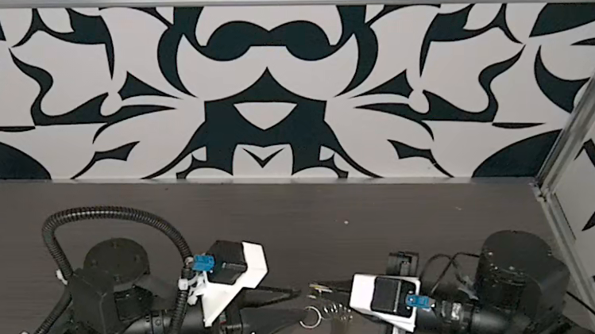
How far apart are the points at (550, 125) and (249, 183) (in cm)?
59.5
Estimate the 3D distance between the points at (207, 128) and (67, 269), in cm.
71.5
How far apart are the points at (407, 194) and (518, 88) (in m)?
0.280
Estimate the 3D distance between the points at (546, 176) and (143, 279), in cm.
103.3
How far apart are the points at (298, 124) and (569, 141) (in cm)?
52.9
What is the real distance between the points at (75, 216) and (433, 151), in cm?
94.1
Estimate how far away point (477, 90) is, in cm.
111.7
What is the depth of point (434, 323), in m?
0.569
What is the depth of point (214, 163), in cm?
123.5
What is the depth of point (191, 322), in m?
0.581
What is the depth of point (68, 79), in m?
1.085
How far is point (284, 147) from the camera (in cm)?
120.7
